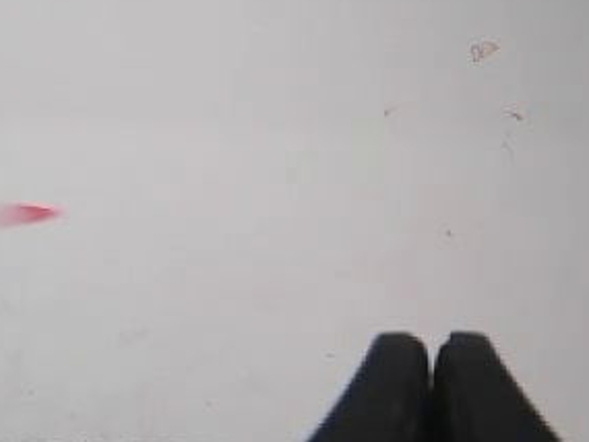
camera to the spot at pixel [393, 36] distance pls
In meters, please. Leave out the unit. 0.544
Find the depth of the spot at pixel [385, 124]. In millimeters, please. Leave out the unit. 477
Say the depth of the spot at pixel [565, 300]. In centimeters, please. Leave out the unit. 38.0
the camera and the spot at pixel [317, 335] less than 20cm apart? no
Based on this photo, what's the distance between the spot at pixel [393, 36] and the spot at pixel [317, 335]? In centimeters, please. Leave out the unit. 22.8
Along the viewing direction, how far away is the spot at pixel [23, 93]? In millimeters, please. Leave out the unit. 504
